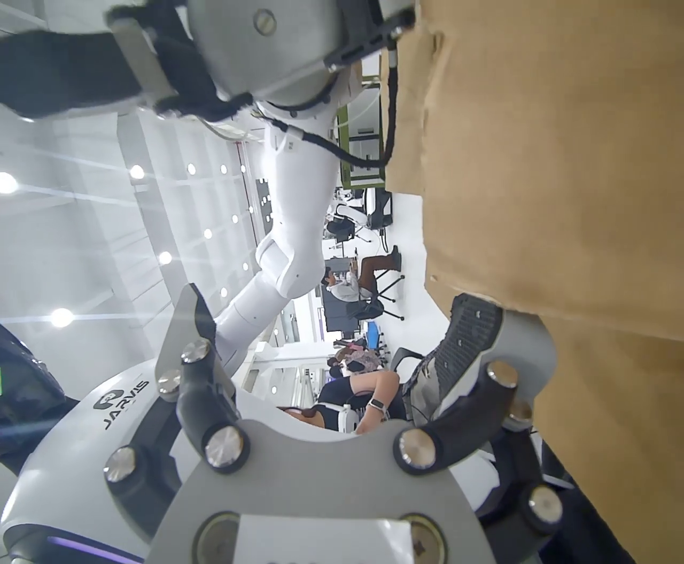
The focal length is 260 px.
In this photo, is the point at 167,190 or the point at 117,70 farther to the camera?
the point at 167,190

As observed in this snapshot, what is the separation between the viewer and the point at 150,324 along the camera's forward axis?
4102mm

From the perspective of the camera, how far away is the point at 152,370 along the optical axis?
1.152 feet

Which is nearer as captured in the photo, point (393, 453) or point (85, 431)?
point (393, 453)

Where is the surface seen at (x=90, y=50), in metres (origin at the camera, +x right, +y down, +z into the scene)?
(-0.076, -0.070, 0.070)

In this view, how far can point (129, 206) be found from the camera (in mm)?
3859

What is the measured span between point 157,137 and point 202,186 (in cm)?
115.4

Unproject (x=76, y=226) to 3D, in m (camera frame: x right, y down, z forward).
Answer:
(-3.374, -0.629, 3.176)

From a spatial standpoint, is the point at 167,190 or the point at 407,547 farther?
the point at 167,190

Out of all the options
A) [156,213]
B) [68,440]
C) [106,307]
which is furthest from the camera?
[156,213]

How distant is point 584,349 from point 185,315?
0.593 feet

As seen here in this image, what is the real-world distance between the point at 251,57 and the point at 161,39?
0.107ft

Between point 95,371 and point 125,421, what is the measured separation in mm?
4417

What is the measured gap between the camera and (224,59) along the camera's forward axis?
0.097 meters

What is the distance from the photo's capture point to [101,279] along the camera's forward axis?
3.455 metres

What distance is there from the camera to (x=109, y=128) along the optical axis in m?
3.572

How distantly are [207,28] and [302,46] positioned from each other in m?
0.037

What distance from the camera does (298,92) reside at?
0.140 meters

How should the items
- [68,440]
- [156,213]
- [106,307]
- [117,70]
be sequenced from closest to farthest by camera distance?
[117,70] < [68,440] < [106,307] < [156,213]

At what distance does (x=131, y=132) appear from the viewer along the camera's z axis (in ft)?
12.672

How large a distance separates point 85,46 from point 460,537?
16.0cm

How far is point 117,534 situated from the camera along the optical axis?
214 mm

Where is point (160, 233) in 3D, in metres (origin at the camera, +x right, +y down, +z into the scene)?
(-2.979, -0.709, 4.337)
